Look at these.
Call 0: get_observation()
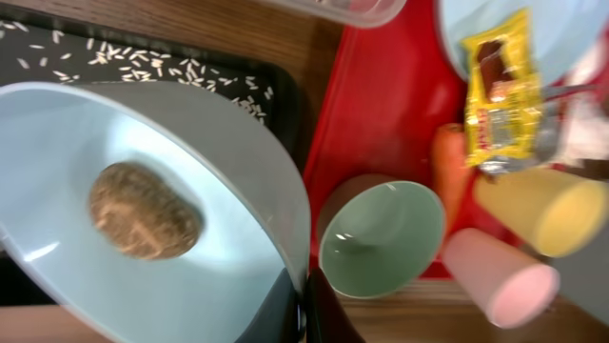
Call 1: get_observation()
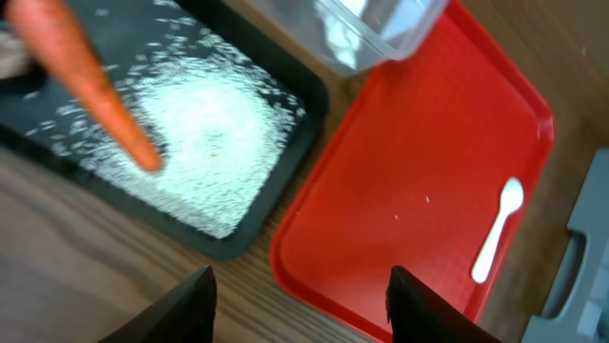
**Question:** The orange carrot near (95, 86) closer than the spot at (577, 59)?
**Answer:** yes

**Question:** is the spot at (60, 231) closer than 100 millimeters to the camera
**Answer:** no

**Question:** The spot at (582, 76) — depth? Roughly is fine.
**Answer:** 511 millimeters

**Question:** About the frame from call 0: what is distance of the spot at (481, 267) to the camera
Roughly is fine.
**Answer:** 302 millimeters

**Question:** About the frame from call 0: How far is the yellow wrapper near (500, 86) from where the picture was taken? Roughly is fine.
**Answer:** 239 millimeters

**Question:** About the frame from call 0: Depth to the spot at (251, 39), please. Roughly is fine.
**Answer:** 217 millimeters

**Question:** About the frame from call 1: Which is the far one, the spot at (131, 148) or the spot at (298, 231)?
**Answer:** the spot at (298, 231)

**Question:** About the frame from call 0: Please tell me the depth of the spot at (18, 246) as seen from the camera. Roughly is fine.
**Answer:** 105 millimeters

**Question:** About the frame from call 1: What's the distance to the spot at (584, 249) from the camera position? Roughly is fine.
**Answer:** 463 millimeters

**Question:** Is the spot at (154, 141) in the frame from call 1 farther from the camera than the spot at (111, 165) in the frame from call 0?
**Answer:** yes

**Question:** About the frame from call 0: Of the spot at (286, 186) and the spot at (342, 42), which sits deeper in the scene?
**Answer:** the spot at (342, 42)

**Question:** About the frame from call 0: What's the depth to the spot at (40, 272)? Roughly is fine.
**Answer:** 108 millimeters

